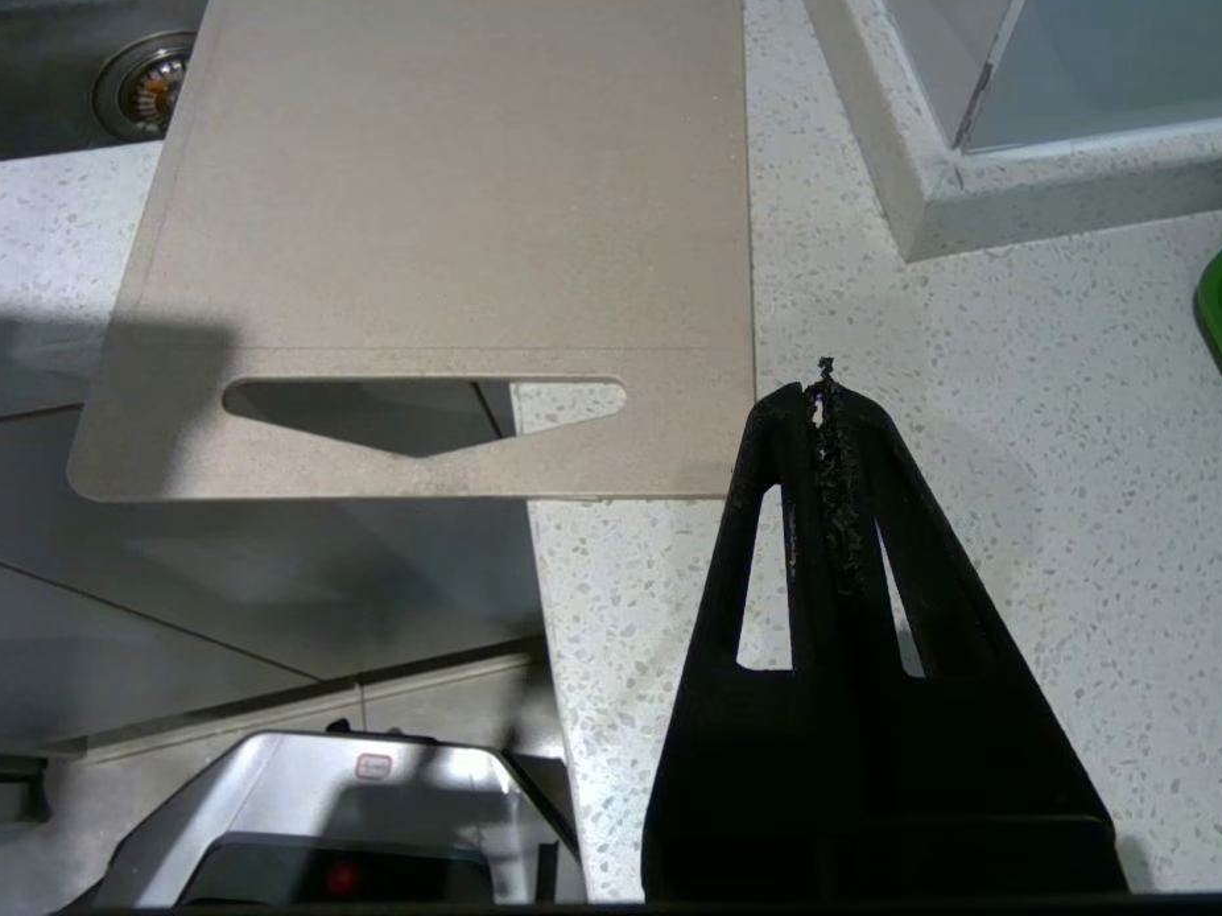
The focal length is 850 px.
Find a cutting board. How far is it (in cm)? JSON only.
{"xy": [448, 205], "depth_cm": 35.2}
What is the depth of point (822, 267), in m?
0.35
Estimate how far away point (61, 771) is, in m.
1.07
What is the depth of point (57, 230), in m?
0.35
